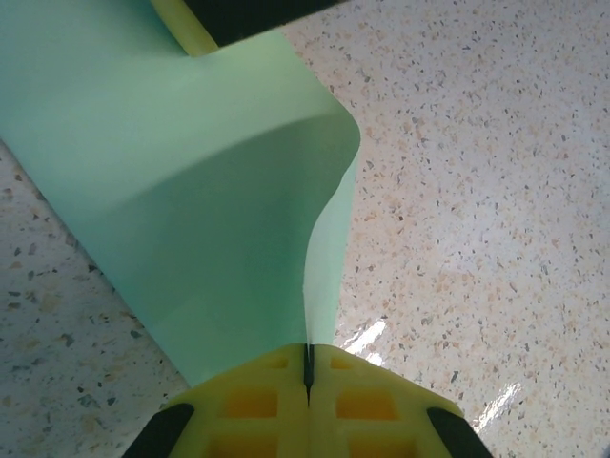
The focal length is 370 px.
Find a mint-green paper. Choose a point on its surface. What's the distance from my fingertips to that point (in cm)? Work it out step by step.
Where the fingertips would meet: at (310, 365), depth ≈ 9.3 cm
Mint-green paper: at (192, 172), depth ≈ 12.1 cm
Ahead = object depth − fingertip depth = 12.1 − 9.3 = 2.8 cm
Right of the fingertips ≈ -3.8 cm
Down from the fingertips ≈ -5.3 cm
Total distance = √(ahead² + right² + down²) = √(2.8² + (-3.8)² + (-5.3)²) = 7.1 cm
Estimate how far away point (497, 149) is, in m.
0.184
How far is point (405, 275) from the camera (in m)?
0.153
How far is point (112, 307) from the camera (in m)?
0.108
